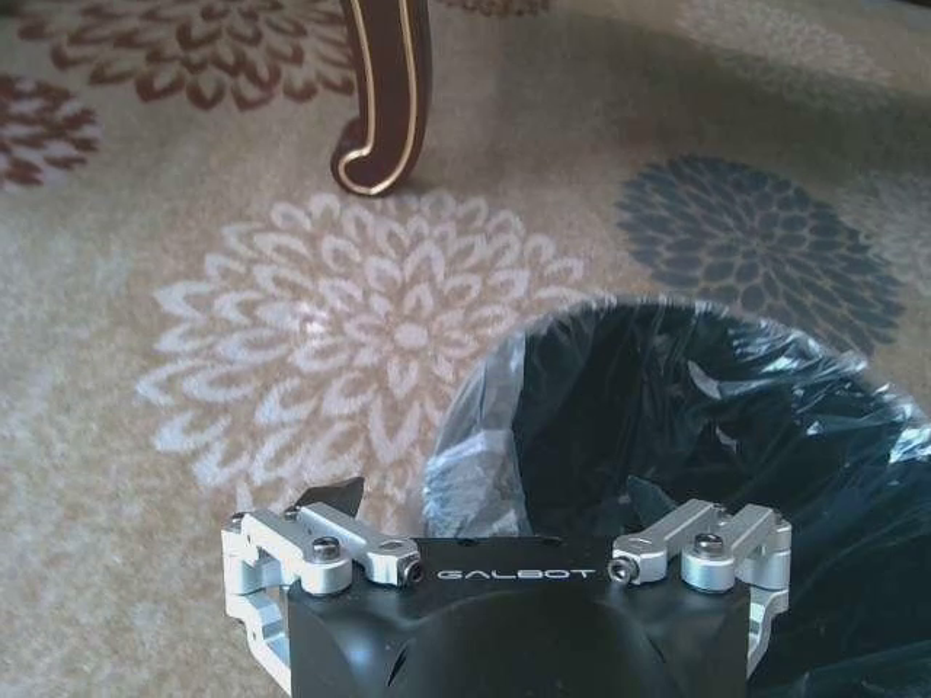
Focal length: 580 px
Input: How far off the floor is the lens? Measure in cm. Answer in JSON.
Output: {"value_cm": 42.7}
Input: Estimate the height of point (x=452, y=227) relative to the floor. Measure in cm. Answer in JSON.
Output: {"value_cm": 0.0}
